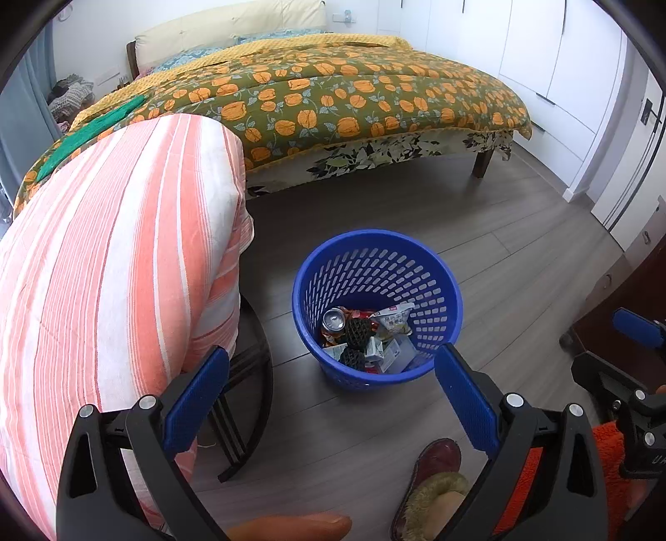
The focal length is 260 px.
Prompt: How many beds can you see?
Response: Just one bed.

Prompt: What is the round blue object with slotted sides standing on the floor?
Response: It is a plastic basket being used to hold trash.

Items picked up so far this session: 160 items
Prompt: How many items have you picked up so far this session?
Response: I have picked up 160 items so far this session.

Prompt: Is the point at (x=334, y=319) less than 200 millimetres from the camera?
Response: Nope

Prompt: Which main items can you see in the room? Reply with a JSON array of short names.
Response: ["bed", "patterned bedspread", "pillow", "striped fabric", "basket", "cabinets", "curtain", "slipper"]

Prompt: Give the 3D distance separating the point at (x=334, y=319) and the blue perforated waste basket at (x=441, y=291). In millimeters, please.
Response: 234 millimetres

Prompt: Estimate the camera's range to the orange-flowered quilt at (x=354, y=92). In millimeters, please.
Response: 461 millimetres

